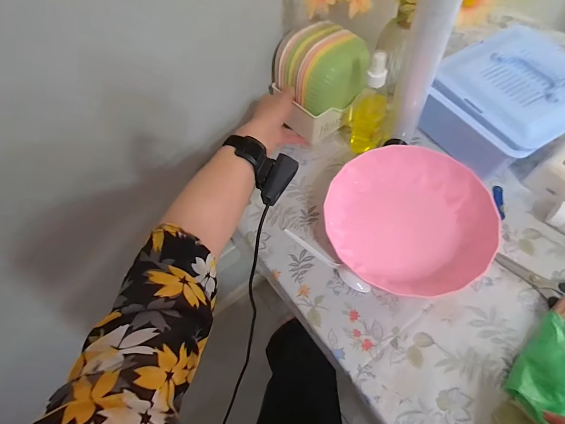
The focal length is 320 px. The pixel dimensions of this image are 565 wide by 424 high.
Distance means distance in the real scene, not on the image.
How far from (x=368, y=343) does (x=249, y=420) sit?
34.9cm

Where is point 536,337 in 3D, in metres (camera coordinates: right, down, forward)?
(0.326, 0.161, 0.394)

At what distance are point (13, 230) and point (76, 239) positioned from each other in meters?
0.121

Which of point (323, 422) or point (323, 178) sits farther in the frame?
point (323, 422)

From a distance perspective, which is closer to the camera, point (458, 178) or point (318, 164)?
point (458, 178)

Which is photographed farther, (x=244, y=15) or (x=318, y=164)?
(x=318, y=164)

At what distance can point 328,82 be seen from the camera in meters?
0.494

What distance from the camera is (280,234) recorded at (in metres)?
0.519

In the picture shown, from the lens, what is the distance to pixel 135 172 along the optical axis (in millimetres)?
573

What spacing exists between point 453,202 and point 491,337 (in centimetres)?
20.3

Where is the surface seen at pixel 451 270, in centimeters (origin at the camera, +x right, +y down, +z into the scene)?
(24.7, 8.4, 45.3)

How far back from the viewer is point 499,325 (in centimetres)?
42.0

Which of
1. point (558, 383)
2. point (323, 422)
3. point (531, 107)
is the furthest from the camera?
point (323, 422)

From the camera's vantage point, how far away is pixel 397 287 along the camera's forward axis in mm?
446

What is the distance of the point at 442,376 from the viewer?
1.312 ft

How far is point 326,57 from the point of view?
1.570 feet

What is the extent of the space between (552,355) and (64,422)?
49.8 centimetres

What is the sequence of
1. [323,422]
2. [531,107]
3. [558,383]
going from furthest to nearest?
1. [323,422]
2. [531,107]
3. [558,383]

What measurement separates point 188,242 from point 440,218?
0.394m

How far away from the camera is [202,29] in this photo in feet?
1.480

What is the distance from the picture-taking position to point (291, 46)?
0.503 m

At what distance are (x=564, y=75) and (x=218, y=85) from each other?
0.535 metres

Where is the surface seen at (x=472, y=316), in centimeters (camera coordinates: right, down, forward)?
(26.3, 14.4, 42.8)
